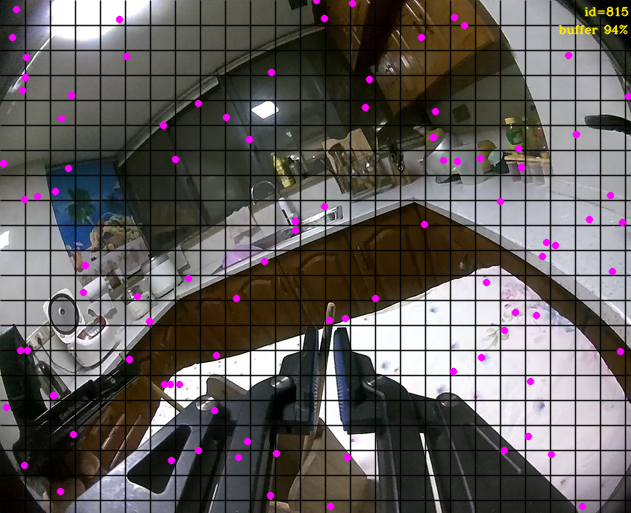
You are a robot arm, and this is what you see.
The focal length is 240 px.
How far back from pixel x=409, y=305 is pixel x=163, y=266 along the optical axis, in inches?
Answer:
41.5 inches
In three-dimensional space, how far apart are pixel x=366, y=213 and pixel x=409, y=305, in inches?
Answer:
28.8 inches
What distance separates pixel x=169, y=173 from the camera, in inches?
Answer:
67.7 inches
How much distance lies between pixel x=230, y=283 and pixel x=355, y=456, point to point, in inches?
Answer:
45.8 inches
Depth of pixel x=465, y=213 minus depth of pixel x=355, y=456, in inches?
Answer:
14.1 inches
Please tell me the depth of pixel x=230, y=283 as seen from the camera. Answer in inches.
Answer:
49.0 inches
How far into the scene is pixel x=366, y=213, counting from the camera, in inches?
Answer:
42.0 inches
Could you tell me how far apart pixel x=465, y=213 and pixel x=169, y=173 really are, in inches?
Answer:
86.3 inches
